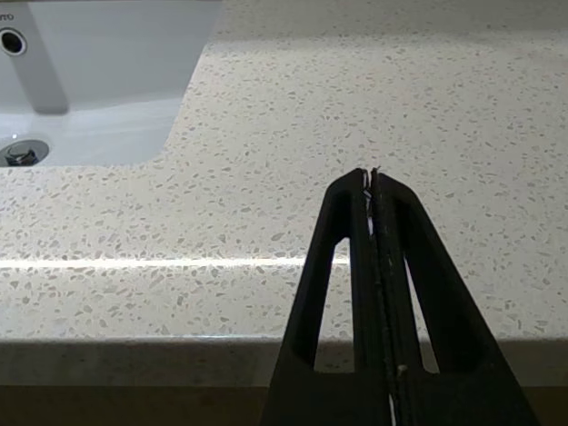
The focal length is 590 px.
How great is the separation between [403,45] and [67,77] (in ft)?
1.284

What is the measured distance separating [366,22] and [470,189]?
212 millimetres

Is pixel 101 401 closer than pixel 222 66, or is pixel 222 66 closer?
pixel 101 401

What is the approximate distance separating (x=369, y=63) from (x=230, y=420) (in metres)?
0.247

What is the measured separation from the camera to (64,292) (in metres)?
0.270

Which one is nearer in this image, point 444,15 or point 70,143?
point 444,15

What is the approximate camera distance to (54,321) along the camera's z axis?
25.8 centimetres

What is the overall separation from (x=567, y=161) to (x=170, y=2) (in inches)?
16.56

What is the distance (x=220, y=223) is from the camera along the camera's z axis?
0.962 ft

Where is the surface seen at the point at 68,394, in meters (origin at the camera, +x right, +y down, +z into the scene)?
(-0.104, 0.088, 0.292)

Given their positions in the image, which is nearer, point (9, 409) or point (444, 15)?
point (9, 409)

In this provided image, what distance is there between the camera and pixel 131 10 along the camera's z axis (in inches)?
23.15

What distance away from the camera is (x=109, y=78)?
2.092ft

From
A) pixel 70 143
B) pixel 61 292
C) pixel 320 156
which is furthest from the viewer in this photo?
pixel 70 143

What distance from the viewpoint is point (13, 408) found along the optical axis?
309 millimetres

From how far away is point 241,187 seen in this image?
313mm

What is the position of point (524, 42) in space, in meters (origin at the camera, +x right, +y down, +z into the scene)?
(0.168, -0.119, 0.396)

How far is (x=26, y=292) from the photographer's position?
0.897ft

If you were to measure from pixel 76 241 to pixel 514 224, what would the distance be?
0.212 metres

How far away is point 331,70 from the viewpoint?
15.69 inches

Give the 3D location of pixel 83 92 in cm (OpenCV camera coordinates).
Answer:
(-21.6, -13.1, 65.1)

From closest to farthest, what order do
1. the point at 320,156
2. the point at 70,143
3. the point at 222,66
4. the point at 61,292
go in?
the point at 61,292, the point at 320,156, the point at 222,66, the point at 70,143

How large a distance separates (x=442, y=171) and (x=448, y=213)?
3.3 centimetres
